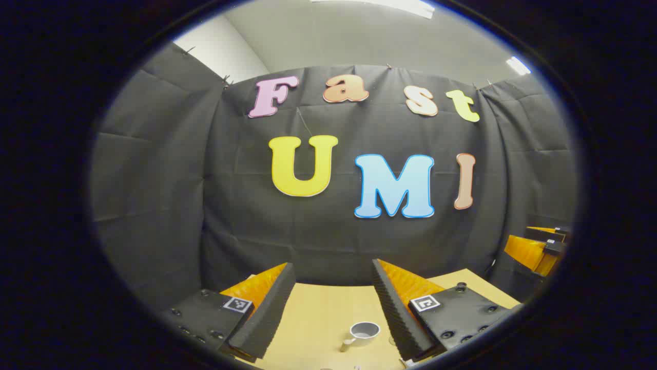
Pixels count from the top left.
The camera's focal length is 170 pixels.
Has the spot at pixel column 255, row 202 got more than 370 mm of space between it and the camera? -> yes
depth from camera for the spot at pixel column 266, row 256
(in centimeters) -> 75.3 cm
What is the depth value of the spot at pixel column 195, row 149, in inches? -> 29.5 in
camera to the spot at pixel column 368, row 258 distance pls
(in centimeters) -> 70.6 cm
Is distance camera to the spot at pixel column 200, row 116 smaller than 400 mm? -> no
